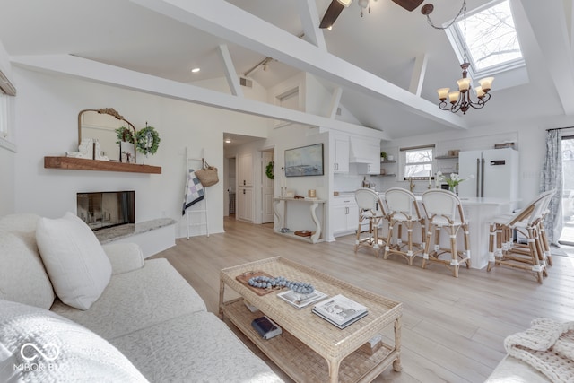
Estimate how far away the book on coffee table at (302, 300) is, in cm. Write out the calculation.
Edges: (277, 297), (328, 296)
Actual size: about 30.1 cm
Size in the image = sqrt((328 - 277)^2 + (297 - 296)^2) = 51 px
Focal length: about 250 px
Depth = focal length * actual size / size in the image = 250 * 30.1 / 51 = 147.5 cm
